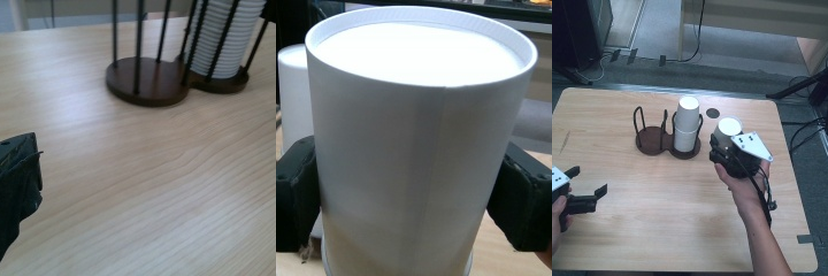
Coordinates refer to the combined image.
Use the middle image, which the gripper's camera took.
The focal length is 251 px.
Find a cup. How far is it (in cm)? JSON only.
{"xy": [413, 143], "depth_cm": 5.2}
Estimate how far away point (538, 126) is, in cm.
181.6
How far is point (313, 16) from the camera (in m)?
1.370
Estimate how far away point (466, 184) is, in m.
0.061
